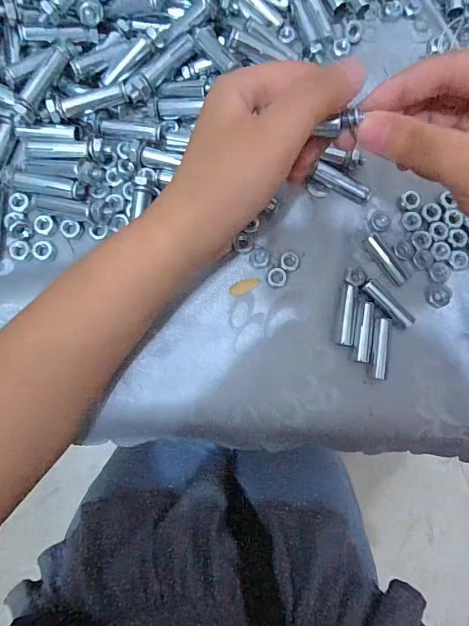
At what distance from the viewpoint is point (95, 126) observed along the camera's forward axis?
0.266m

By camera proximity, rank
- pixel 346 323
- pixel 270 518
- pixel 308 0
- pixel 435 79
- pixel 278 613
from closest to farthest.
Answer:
pixel 435 79, pixel 346 323, pixel 308 0, pixel 278 613, pixel 270 518

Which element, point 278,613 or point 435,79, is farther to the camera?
point 278,613

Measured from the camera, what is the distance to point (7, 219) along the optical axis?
0.262m

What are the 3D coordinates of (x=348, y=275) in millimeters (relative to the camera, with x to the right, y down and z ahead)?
(76, -25, 268)

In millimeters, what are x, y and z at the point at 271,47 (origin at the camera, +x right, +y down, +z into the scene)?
(24, -174, 264)

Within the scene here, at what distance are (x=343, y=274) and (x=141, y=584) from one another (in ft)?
1.064

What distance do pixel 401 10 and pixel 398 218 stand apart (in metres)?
0.159

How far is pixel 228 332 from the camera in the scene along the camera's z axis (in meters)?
0.262

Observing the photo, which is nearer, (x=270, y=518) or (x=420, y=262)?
(x=420, y=262)

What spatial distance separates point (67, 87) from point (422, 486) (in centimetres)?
107.5

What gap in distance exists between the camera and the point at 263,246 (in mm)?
269

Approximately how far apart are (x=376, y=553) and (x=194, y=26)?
1098mm

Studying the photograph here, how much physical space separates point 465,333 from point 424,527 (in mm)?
914

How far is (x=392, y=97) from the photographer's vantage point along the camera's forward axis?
7.18 inches

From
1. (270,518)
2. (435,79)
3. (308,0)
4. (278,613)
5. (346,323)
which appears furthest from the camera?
(270,518)

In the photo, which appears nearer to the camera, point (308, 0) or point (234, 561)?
point (308, 0)

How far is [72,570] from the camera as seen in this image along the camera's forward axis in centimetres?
38.0

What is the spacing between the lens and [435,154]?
179 mm

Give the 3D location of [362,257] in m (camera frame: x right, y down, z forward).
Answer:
(0.086, -0.037, 0.269)

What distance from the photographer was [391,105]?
18.3 cm

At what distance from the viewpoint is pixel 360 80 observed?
0.559ft

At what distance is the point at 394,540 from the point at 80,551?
2.781 ft
